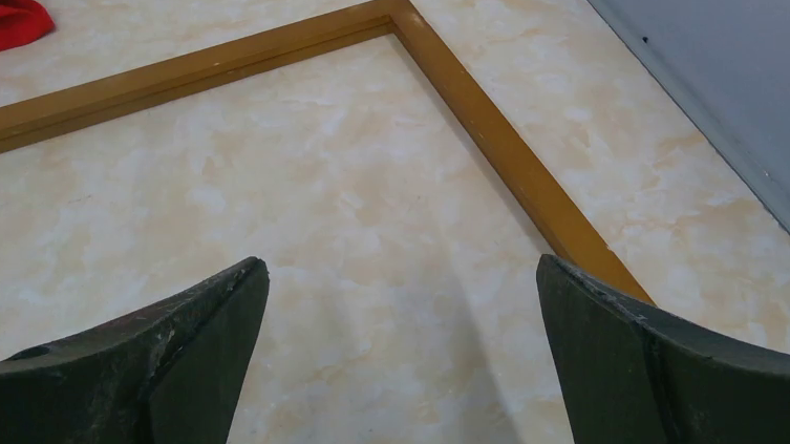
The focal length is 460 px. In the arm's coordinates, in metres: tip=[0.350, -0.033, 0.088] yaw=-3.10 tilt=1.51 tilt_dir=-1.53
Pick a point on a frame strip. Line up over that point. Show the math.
Frame strip: at (51, 115)
Spot straight below the gripper: (409, 344)
Gap right in the image ≈ -0.218 m
Gap up in the image ≈ 0.132 m
Image right, in the arm's axes = (cos(yaw), sin(yaw)) = (cos(-3.10), sin(-3.10)) = (-0.999, -0.042)
Image up, in the arm's axes = (-sin(yaw), cos(yaw)) = (0.042, -0.999)
Move = gap right × image right + gap up × image up = -0.218 × (-0.999, -0.042) + 0.132 × (0.042, -0.999) = (0.223, -0.123) m
New position = tip + move = (0.350, -0.033) + (0.223, -0.123) = (0.573, -0.156) m
Distance to move = √(0.223² + (-0.123)²) = 0.255 m
Already lined up (within 0.02 m)? 0.255 ≥ 0.02, so no
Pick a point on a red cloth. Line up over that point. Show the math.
Red cloth: at (11, 21)
Spot straight below the gripper: (409, 344)
Gap right in the image ≈ -0.290 m
Gap up in the image ≈ 0.227 m
Image right, in the arm's axes = (cos(yaw), sin(yaw)) = (cos(-3.10), sin(-3.10)) = (-0.999, -0.042)
Image up, in the arm's axes = (-sin(yaw), cos(yaw)) = (0.042, -0.999)
Move = gap right × image right + gap up × image up = -0.290 × (-0.999, -0.042) + 0.227 × (0.042, -0.999) = (0.299, -0.215) m
New position = tip + move = (0.350, -0.033) + (0.299, -0.215) = (0.649, -0.248) m
Distance to move = √(0.299² + (-0.215)²) = 0.368 m
Already lined up (within 0.02 m)? 0.368 ≥ 0.02, so no
